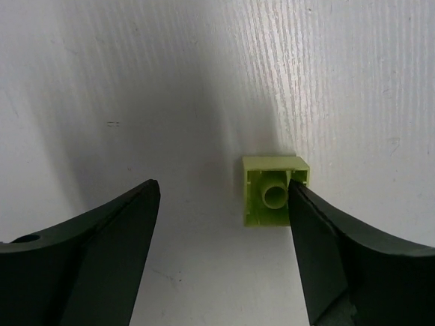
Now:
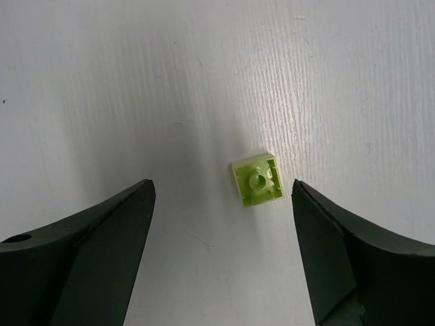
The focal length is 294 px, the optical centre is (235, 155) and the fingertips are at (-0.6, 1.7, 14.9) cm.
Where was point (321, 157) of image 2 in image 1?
[325, 161]
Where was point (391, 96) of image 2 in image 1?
[431, 67]
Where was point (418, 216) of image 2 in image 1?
out of view
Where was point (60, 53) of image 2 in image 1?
out of view
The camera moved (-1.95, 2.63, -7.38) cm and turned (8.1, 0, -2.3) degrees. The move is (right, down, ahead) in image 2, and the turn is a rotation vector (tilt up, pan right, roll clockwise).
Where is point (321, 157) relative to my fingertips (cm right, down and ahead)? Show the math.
In image 1: (325, 161)
Lens distortion: small
Without the rotation = (325, 161) rotated by (-8.1, 0, 2.3) degrees = (325, 207)
Parallax in y = 207 - 157 = 50 px
Pixels from centre = 207 - 155 = 52 px
Depth = (focal length × move down - pixels from centre × move ahead) / parallax = (294 × 2.63 - 52 × (-7.38)) / 50 = (773.22 - (-383.76)) / 50 = 1156.98 / 50 = 23.1 cm
Right of the camera = (x - centre x) × depth / focal length = (321 - 235) × 23.1 / 294 = 6.8 cm
Down from the camera = (y - centre y) × depth / focal length = (157 - 155) × 23.1 / 294 = 0.2 cm
From the fingertips = (right, down, depth) - fingertips = (6.8, 0.2, 23.1) - (-0.6, 1.7, 14.9) = (7.4, -1.5, 8.2) cm
Between the fingers? no
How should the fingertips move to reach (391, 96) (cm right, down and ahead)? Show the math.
In image 1: (431, 67)
Lens distortion: small
Without the rotation = (431, 67) rotated by (-8.1, 0, 2.3) degrees = (428, 118)
Parallax in x = 428 - 391 = 37 px
Pixels from centre = 428 - 235 = 193 px
Depth = (focal length × move right - pixels from centre × move ahead) / parallax = (294 × (-1.95) - 193 × (-7.38)) / 37 = (-573.3 - (-1424.34)) / 37 = 851.04 / 37 = 23.0 cm
Right of the camera = (x - centre x) × depth / focal length = (391 - 235) × 23.0 / 294 = 12.2 cm
Down from the camera = (y - centre y) × depth / focal length = (96 - 155) × 23.0 / 294 = -4.6 cm
From the fingertips = (right, down, depth) - fingertips = (12.2, -4.6, 23.0) - (-0.6, 1.7, 14.9) = (12.8, -6.3, 8.1) cm
Between the fingers? no
